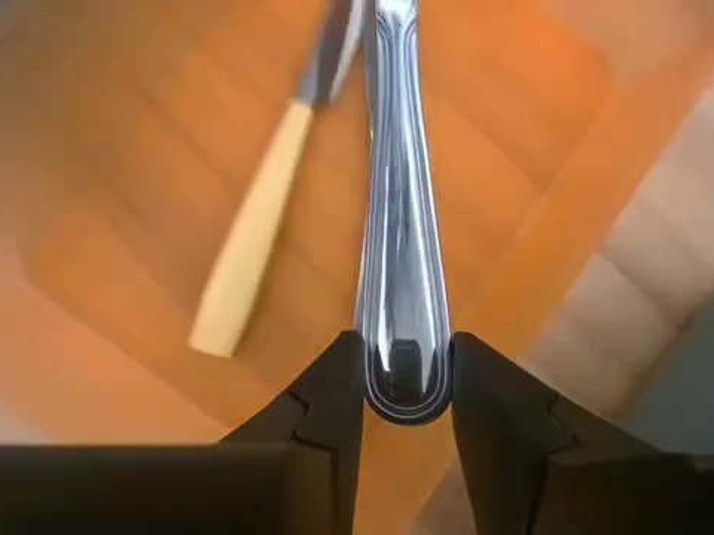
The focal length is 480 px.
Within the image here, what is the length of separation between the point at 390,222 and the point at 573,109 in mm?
158

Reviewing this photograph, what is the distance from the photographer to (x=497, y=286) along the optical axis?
8.49 inches

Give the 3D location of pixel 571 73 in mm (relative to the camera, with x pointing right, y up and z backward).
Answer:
(101, 92, -224)

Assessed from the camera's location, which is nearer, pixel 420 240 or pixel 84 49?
pixel 420 240

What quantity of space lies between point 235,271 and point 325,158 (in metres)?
0.06

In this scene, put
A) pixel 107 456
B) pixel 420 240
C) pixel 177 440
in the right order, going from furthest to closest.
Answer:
pixel 177 440 → pixel 420 240 → pixel 107 456

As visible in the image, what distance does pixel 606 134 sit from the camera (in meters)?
0.22

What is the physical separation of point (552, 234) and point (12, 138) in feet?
0.80

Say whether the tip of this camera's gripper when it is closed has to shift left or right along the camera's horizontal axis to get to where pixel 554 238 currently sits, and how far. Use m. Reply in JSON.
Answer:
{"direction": "right", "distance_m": 0.077}

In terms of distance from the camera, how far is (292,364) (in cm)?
21.0

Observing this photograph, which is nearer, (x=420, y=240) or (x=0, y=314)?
(x=420, y=240)

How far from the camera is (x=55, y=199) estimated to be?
21.1cm

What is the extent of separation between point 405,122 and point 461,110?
120 mm

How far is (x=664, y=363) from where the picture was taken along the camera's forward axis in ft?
0.70

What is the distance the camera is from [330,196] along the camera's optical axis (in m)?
0.21

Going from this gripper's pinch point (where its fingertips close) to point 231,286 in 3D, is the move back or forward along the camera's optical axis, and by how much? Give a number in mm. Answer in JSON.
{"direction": "forward", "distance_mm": 97}

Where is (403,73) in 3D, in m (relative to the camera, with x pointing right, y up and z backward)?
(0.011, 0.046, -0.114)

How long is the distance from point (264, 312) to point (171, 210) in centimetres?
6.0

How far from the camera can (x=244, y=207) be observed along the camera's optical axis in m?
0.21

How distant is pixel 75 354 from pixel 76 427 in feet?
0.10

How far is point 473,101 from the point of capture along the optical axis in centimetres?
22.1

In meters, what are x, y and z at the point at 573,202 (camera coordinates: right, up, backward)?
(0.100, 0.030, -0.219)

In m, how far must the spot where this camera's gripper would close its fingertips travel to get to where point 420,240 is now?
0.03

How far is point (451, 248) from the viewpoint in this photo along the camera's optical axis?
8.52 inches

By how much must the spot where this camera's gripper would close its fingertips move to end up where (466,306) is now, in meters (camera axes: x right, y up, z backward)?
(0.036, 0.002, -0.106)

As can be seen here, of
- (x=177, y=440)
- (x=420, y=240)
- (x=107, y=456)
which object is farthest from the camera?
(x=177, y=440)
